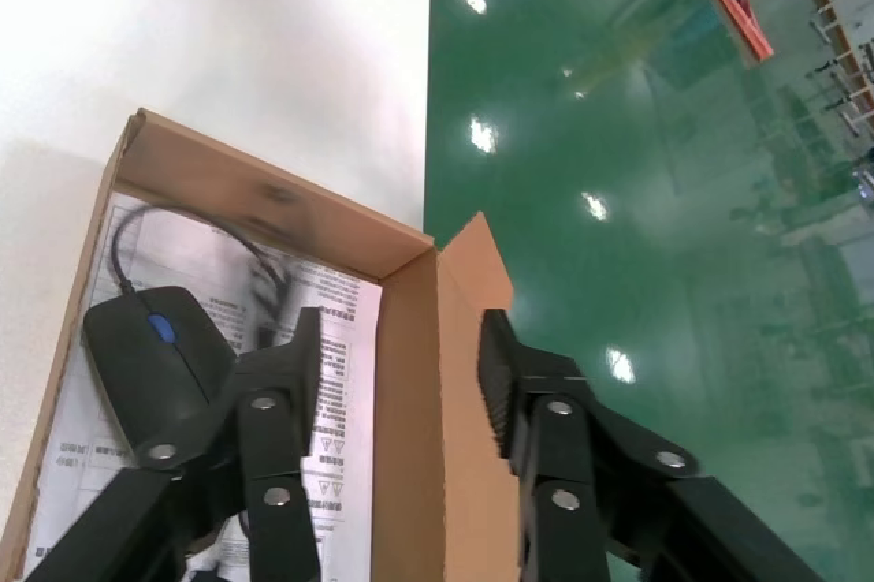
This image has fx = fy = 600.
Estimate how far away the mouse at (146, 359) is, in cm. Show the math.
True size ≈ 5.8 cm
Edge pixels: (100, 394), (207, 314)
Apparent size = sqrt((207 - 100)^2 + (394 - 314)^2) = 134 px
Depth = focal length * true size / apparent size = 600 * 5.8 / 134 = 26.0 cm
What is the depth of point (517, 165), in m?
1.92
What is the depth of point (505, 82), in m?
2.05
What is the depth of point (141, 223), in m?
0.29
